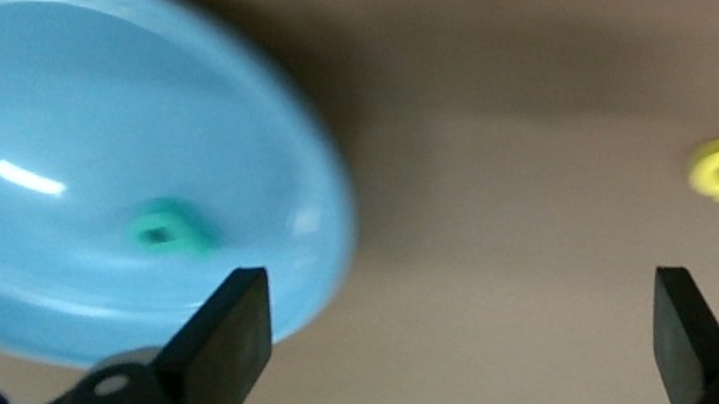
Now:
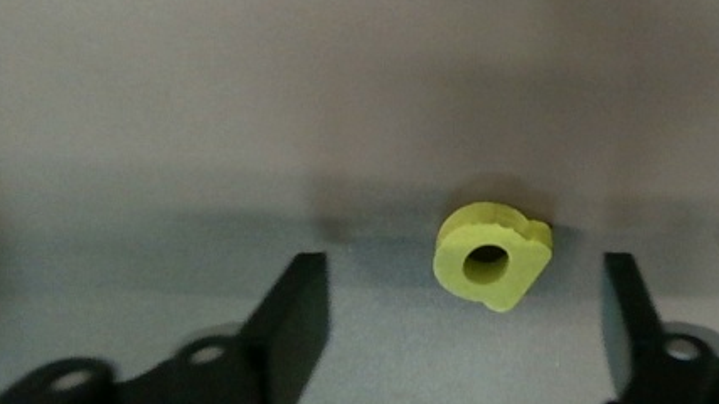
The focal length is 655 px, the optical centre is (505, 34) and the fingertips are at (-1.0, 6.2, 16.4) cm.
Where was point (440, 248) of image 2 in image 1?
[697, 165]
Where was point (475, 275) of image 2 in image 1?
[717, 178]
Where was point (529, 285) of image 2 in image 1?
out of view
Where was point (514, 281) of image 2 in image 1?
out of view
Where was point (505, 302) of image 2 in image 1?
out of view
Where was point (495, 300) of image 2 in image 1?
out of view
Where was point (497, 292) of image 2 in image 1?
out of view
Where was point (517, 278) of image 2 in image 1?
out of view
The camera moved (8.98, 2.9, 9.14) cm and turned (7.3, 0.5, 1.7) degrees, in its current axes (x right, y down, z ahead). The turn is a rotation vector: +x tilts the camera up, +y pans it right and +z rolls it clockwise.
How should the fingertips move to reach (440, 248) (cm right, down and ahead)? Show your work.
Same point in image 1: (697, 165)
Lens distortion: small
Without the rotation = (697, 165) rotated by (-7.3, -0.5, -1.7) degrees = (702, 248)
Shift in x = 702 - 440 = 262 px
Pixels from centre = 702 - 505 = 197 px
Depth = (focal length × move right - pixels from centre × move ahead) / shift = (655 × 8.98 - 197 × 9.14) / 262 = (5881.9 - 1800.58) / 262 = 4081.32 / 262 = 15.6 cm
Right of the camera = (x - centre x) × depth / focal length = (440 - 505) × 15.6 / 655 = -1.5 cm
Down from the camera = (y - centre y) × depth / focal length = (248 - 34) × 15.6 / 655 = 5.1 cm
From the fingertips = (right, down, depth) - fingertips = (-1.5, 5.1, 15.6) - (-1.0, 6.2, 16.4) = (-0.5, -1.1, -0.8) cm
Between the fingers? maybe
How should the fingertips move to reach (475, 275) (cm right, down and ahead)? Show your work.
Same point in image 1: (717, 178)
Lens distortion: small
Without the rotation = (717, 178) rotated by (-7.3, -0.5, -1.7) degrees = (724, 261)
Shift in x = 724 - 475 = 249 px
Pixels from centre = 724 - 505 = 219 px
Depth = (focal length × move right - pixels from centre × move ahead) / shift = (655 × 8.98 - 219 × 9.14) / 249 = (5881.9 - 2001.66) / 249 = 3880.24 / 249 = 15.6 cm
Right of the camera = (x - centre x) × depth / focal length = (475 - 505) × 15.6 / 655 = -0.7 cm
Down from the camera = (y - centre y) × depth / focal length = (275 - 34) × 15.6 / 655 = 5.7 cm
From the fingertips = (right, down, depth) - fingertips = (-0.7, 5.7, 15.6) - (-1.0, 6.2, 16.4) = (0.3, -0.5, -0.8) cm
Between the fingers? yes
